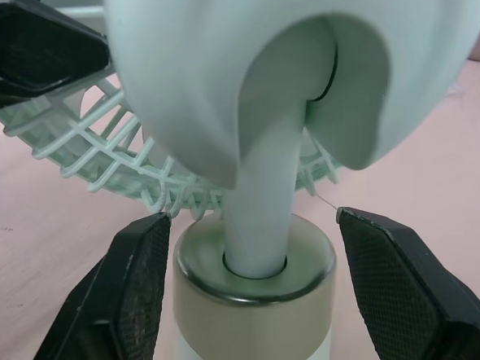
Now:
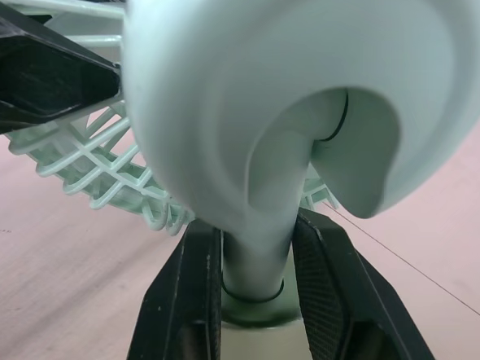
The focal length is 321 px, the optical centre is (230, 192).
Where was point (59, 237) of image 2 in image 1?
[61, 234]
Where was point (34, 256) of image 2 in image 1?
[36, 253]
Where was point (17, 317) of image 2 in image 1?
[19, 313]
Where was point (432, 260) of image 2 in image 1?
hidden
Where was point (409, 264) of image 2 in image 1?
hidden
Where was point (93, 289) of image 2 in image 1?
hidden
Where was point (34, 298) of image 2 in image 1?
[36, 294]
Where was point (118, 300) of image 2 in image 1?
hidden
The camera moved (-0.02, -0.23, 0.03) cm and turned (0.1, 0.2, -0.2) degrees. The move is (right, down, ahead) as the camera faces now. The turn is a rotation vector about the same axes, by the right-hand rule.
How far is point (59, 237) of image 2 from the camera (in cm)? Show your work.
Match in image 1: (61, 234)
Lens distortion: small
Corrected for the turn = (61, 234) rotated by (-0.1, -0.2, 0.2) degrees = (59, 234)
Disparity in y = 234 - 237 = -3 px, too small to triangulate
Depth by eye ≈ 25.9 cm
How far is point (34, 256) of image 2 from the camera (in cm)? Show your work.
Match in image 1: (36, 253)
Lens distortion: small
Corrected for the turn = (36, 253) rotated by (-0.1, -0.2, 0.2) degrees = (34, 253)
Disparity in y = 253 - 256 = -3 px, too small to triangulate
Depth by eye ≈ 24.9 cm
